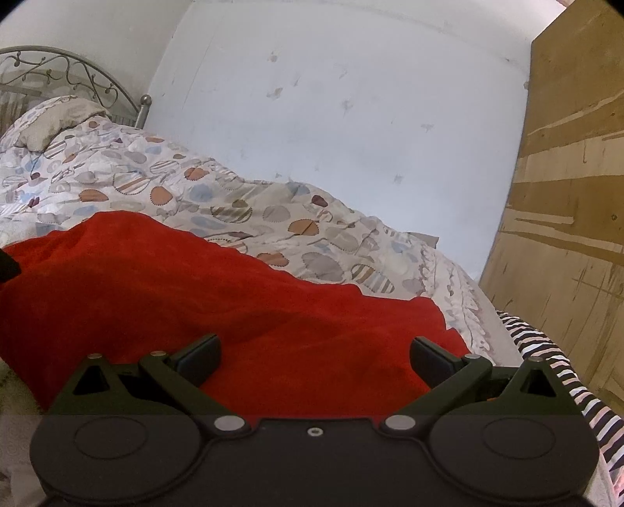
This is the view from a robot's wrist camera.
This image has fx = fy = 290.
Tell me: pixel (447, 260) or pixel (447, 115), which is nearer the camera?

Pixel (447, 260)

the camera and pixel (247, 477) more than 2 centimetres apart? Return a boolean.

True

For pixel (474, 494) and pixel (335, 183), which is farther from the camera?

Pixel (335, 183)

What distance separates pixel (258, 114) from the camera?

Around 146.3 centimetres

What is the depth value of pixel (312, 222)?

Around 58.4 centimetres

